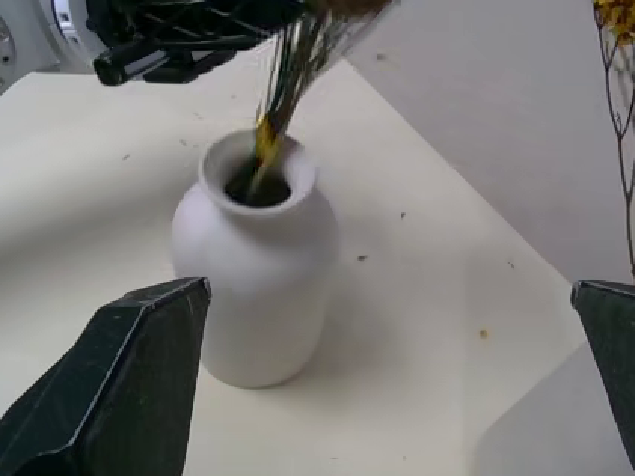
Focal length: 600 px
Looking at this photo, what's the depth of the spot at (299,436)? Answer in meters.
Approx. 0.316 m
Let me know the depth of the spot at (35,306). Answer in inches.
Approx. 13.6 in
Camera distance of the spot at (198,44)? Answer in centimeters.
Approx. 24.0 cm
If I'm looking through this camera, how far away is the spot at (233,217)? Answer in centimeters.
Approx. 24.3 cm
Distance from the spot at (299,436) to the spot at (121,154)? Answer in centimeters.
Approx. 24.1 cm
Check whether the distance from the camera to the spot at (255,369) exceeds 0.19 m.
Yep
